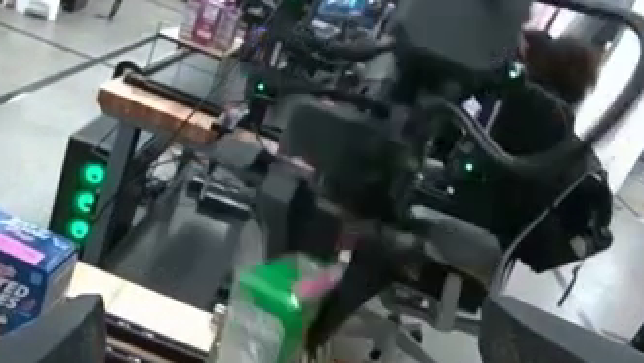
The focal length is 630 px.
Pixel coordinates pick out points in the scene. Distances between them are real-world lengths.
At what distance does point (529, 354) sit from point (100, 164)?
221.5 cm

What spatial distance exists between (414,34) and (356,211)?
0.100 meters

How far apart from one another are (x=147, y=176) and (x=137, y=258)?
392mm

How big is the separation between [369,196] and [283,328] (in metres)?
0.086

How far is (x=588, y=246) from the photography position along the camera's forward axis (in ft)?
7.446

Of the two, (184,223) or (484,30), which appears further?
(184,223)

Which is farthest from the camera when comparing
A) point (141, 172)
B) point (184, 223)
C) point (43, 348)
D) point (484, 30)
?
point (184, 223)

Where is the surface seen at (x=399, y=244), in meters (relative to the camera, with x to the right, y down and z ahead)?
(0.041, 0.036, 0.358)

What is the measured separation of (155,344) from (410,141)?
51.8 cm

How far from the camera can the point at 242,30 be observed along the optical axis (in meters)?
1.909

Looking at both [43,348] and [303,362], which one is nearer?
[43,348]

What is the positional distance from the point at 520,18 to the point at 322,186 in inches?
5.06

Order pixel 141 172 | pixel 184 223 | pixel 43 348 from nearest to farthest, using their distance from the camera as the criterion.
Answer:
pixel 43 348
pixel 141 172
pixel 184 223

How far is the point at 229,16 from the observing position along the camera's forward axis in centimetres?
187.7

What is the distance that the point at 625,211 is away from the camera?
5.201 metres

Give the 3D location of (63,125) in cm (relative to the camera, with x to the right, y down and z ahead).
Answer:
(-137.9, -29.8, 324.3)

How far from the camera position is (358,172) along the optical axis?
0.338m

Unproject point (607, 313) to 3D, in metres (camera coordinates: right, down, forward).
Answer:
(1.564, 0.735, 3.661)

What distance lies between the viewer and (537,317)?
99 mm

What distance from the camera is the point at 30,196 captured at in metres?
2.478

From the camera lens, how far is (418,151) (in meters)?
0.373

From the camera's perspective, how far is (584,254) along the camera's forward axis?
7.481 ft
